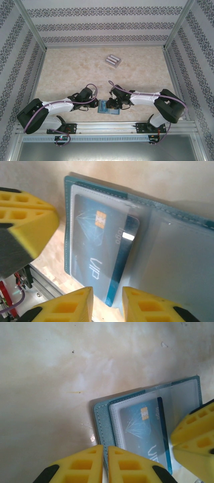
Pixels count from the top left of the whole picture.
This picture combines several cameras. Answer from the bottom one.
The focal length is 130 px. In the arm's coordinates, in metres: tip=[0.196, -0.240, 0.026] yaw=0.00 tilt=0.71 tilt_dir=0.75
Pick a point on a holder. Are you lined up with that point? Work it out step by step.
Holder: pixel (100, 422)
Spot straight below the gripper: (96, 446)
Error right in the image ≈ -0.001 m
Error up in the image ≈ 0.020 m
Image right, in the arm's axes = (cos(yaw), sin(yaw)) = (cos(0.00), sin(0.00)) = (1.000, 0.000)
Image up, in the arm's axes = (-sin(yaw), cos(yaw)) = (0.000, 1.000)
Move = error right × image right + error up × image up = -0.001 × (1.000, 0.000) + 0.020 × (0.000, 1.000) = (-0.001, 0.020) m
Goal = tip + move = (0.196, -0.240) + (-0.001, 0.020) = (0.195, -0.220) m
Length of the move = √((-0.001)² + 0.020²) = 0.02002 m
Lined up (within 0.02 m)? 0.02002 ≥ 0.02, so no
